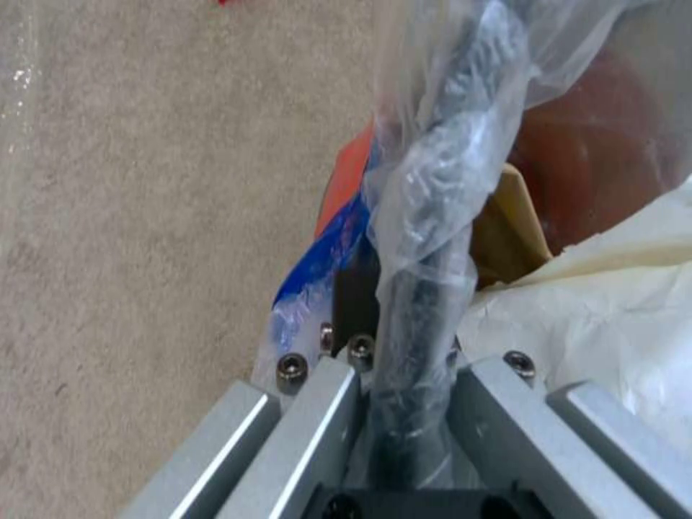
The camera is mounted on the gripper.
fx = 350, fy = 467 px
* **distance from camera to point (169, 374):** 423 mm.
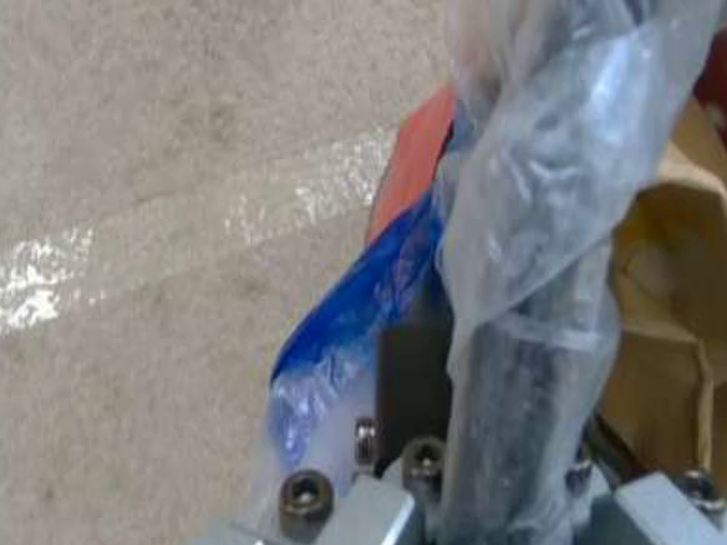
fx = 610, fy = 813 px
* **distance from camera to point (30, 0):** 435 mm.
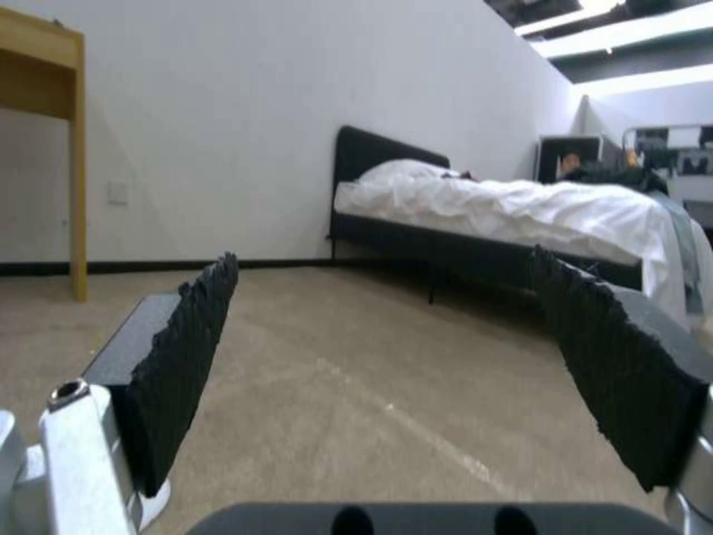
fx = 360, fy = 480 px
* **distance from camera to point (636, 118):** 5087 mm.
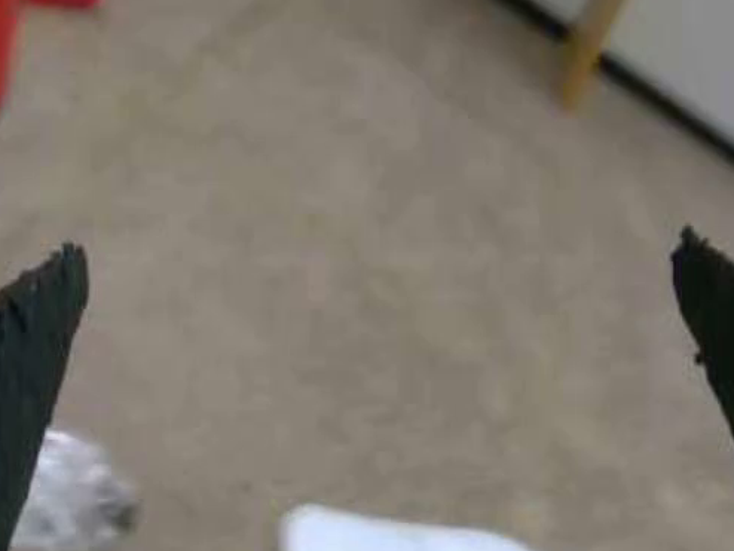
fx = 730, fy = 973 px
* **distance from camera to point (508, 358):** 894 mm.
